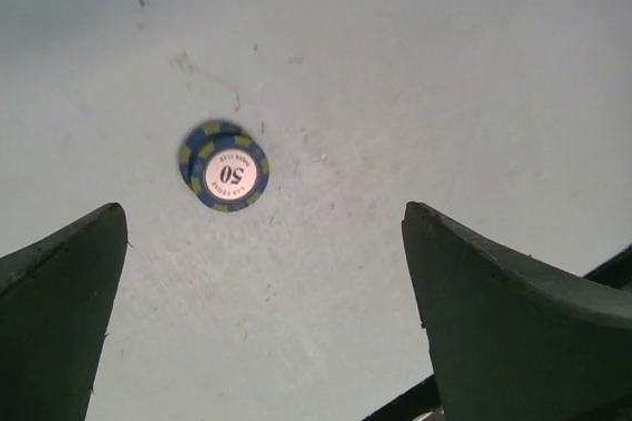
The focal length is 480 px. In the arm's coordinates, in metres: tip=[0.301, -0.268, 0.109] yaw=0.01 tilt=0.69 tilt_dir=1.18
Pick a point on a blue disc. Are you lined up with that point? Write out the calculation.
Blue disc: at (232, 165)
Spot straight below the gripper: (208, 148)
Gap right in the picture ≈ 0.012 m
Gap up in the picture ≈ -0.009 m
Picture right, in the arm's axes = (cos(yaw), sin(yaw)) = (cos(0.01), sin(0.01)) = (1.000, 0.010)
Picture up, in the arm's axes = (-sin(yaw), cos(yaw)) = (-0.010, 1.000)
Move = gap right * picture right + gap up * picture up = 0.012 * (1.000, 0.010) + (-0.009) * (-0.010, 1.000) = (0.012, -0.009) m
Target = tip + move = (0.301, -0.268) + (0.012, -0.009) = (0.313, -0.277) m
Length of the move = sqrt(0.012^2 + (-0.009)^2) = 0.015 m
Lined up (within 0.02 m)? 0.015 < 0.02, so yes
